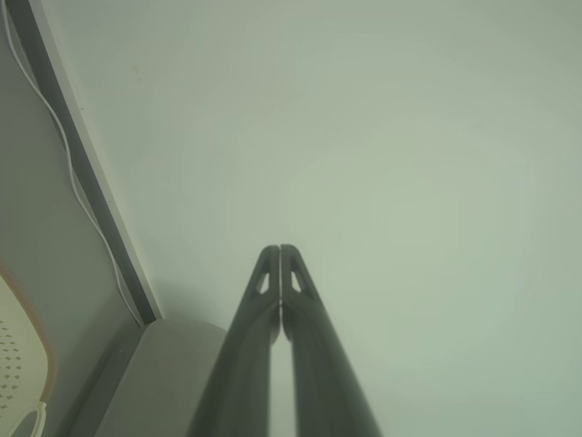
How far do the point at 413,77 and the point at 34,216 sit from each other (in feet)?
2.61

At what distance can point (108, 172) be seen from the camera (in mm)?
696

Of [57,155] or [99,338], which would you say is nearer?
[57,155]

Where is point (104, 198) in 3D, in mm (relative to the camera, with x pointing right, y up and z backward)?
(-460, 49, -720)

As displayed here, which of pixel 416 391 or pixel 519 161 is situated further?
pixel 416 391

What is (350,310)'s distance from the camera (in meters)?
0.88

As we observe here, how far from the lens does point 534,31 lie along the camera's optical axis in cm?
53.1

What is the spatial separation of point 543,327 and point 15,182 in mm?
1388

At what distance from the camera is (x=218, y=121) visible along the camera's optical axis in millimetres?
629

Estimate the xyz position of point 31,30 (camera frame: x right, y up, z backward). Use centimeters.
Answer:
(-49.9, 36.4, -54.2)

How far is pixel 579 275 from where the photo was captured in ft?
2.52

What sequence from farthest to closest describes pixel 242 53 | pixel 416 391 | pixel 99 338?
pixel 416 391 → pixel 99 338 → pixel 242 53

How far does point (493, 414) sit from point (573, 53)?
1247mm

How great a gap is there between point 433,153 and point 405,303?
0.44m

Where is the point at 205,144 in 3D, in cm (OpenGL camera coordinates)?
(-18.7, 16.2, -65.5)

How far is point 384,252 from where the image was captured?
2.541 feet

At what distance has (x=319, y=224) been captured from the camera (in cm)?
74.3

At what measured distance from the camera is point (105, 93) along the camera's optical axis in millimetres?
610

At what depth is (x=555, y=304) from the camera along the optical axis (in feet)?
2.69

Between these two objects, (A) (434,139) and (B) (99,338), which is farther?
(B) (99,338)

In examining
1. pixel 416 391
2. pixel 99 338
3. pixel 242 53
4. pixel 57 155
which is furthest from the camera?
pixel 416 391

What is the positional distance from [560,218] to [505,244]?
0.13 m

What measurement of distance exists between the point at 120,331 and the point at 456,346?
1.02 m
